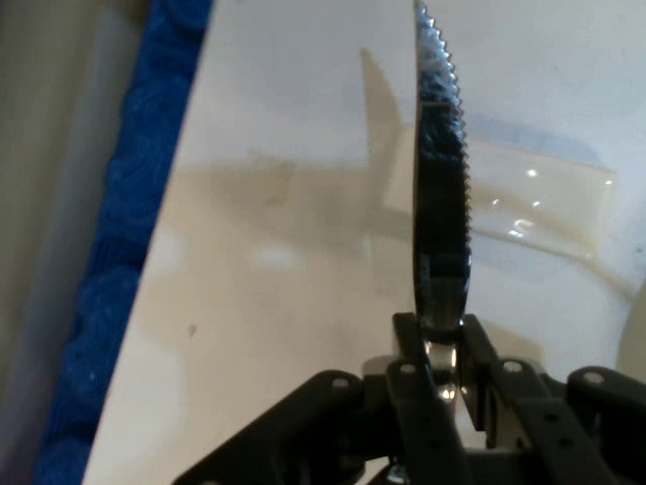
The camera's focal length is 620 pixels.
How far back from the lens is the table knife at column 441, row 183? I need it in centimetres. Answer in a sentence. That's 14.7 cm.
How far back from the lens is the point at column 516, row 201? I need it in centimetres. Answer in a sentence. That's 21.9 cm.
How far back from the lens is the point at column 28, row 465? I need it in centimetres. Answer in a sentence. That's 56.5 cm.
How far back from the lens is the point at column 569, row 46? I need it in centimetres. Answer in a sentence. That's 22.1 cm.
